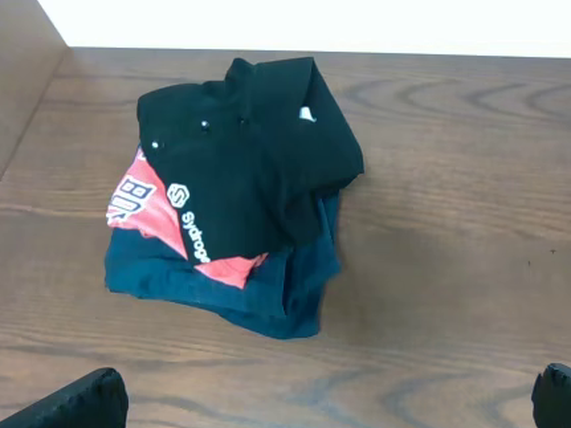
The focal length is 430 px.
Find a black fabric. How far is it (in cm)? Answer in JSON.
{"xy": [259, 160], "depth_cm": 43.4}
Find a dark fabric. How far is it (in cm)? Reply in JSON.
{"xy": [273, 308], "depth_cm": 45.2}
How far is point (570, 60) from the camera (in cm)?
70.9
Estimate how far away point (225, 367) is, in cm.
51.0
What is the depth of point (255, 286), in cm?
45.3
